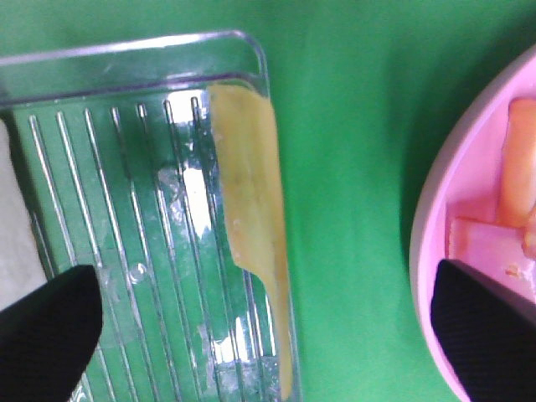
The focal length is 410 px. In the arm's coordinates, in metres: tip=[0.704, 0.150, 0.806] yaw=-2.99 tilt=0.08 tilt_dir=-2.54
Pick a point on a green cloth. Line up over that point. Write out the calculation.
Green cloth: at (374, 79)
Where the gripper would land: (252, 201)
Gap right in the image ≈ 0.052 m
Gap up in the image ≈ 0.055 m
Image right, in the arm's axes = (cos(yaw), sin(yaw)) = (cos(-2.99), sin(-2.99)) = (-0.989, -0.151)
Image up, in the arm's axes = (-sin(yaw), cos(yaw)) = (0.151, -0.989)
Move = gap right · image right + gap up · image up = 0.052 · (-0.989, -0.151) + 0.055 · (0.151, -0.989) = (-0.043, -0.062) m
New position = tip + move = (0.704, 0.150) + (-0.043, -0.062) = (0.661, 0.088) m
Distance to move = √((-0.043)² + (-0.062)²) = 0.075 m
Already lined up (within 0.02 m)? 0.075 ≥ 0.02, so no
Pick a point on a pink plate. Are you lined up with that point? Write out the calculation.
Pink plate: at (462, 182)
Where the gripper would land: (252, 201)
Gap right in the image ≈ 0.093 m
Gap up in the image ≈ 0.012 m
Image right, in the arm's axes = (cos(yaw), sin(yaw)) = (cos(-2.99), sin(-2.99)) = (-0.989, -0.151)
Image up, in the arm's axes = (-sin(yaw), cos(yaw)) = (0.151, -0.989)
Move = gap right · image right + gap up · image up = 0.093 · (-0.989, -0.151) + 0.012 · (0.151, -0.989) = (-0.090, -0.026) m
New position = tip + move = (0.704, 0.150) + (-0.090, -0.026) = (0.614, 0.124) m
Distance to move = √((-0.090)² + (-0.026)²) = 0.094 m
Lined up (within 0.02 m)? 0.094 ≥ 0.02, so no
